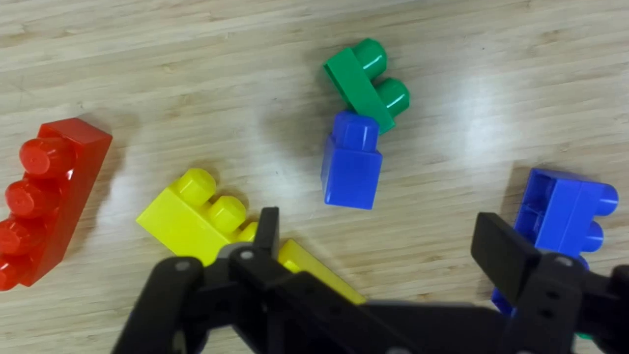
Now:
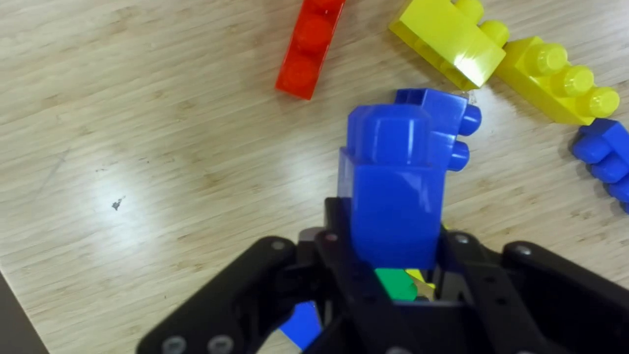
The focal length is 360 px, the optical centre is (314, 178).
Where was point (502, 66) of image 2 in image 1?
hidden
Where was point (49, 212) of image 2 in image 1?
out of view
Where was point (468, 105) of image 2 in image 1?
hidden
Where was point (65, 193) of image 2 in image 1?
out of view
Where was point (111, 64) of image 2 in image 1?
out of view
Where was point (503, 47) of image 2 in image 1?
hidden
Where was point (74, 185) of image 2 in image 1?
out of view
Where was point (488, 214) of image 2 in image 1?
out of view
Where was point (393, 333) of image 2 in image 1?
on the gripper
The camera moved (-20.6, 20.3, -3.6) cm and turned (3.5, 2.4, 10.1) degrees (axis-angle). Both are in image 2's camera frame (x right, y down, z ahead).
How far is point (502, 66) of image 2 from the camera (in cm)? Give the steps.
Same point in image 1: hidden, so can't triangulate
Depth by eye ≈ 32.6 cm
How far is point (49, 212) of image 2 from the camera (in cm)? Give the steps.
Same point in image 1: out of view, so can't triangulate
Depth by eye ≈ 33.0 cm
